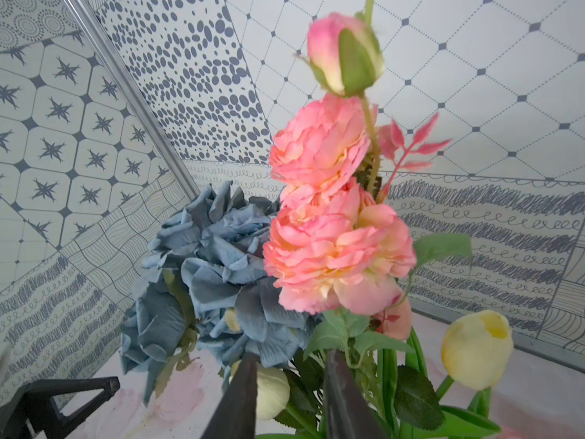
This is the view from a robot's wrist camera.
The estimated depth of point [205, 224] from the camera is 8.0 in.
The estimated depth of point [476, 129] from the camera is 11.5 in.
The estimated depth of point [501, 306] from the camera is 16.6 in.
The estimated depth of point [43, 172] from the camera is 21.1 in.
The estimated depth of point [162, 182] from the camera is 29.1 in.
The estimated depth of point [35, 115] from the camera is 20.2 in.
